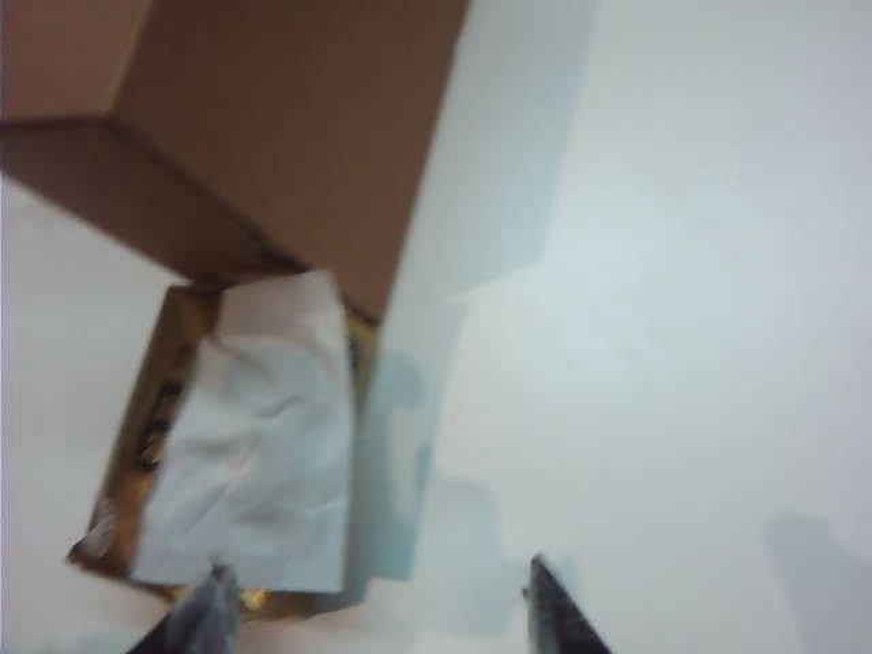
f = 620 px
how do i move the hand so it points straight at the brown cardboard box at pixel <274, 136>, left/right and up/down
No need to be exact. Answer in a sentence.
Adjust 58 mm left and 21 mm up.
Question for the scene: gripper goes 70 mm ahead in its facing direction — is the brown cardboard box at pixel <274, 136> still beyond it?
yep
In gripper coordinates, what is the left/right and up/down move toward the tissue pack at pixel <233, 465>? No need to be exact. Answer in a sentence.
It's 81 mm left and 103 mm down in the gripper's frame.
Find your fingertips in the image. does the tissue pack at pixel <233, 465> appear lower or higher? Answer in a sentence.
In the image, the tissue pack at pixel <233, 465> appears higher than the fingertips.
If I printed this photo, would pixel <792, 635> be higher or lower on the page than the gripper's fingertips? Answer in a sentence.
In the photo, pixel <792, 635> appears lower than the gripper's fingertips.
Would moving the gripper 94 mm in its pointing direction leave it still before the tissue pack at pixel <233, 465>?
yep
